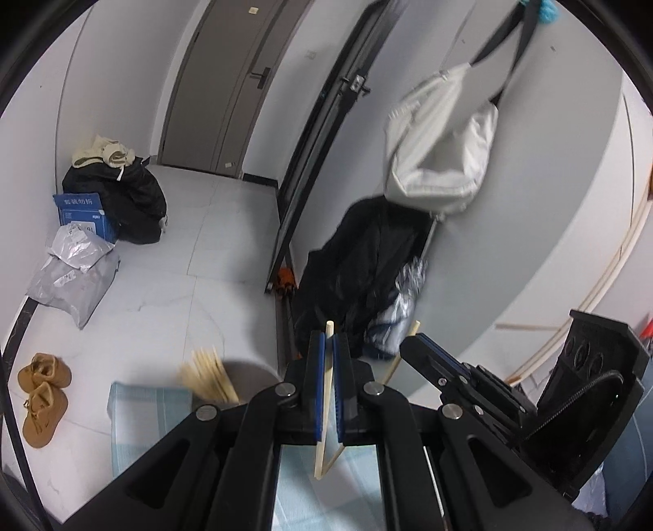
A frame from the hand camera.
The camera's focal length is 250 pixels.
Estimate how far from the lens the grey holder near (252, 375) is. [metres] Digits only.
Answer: 0.25
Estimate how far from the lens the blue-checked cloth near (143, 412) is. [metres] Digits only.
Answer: 0.27
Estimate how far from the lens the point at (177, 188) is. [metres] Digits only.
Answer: 1.60
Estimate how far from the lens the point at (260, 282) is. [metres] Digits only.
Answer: 1.25
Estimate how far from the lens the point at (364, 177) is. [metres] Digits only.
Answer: 0.79
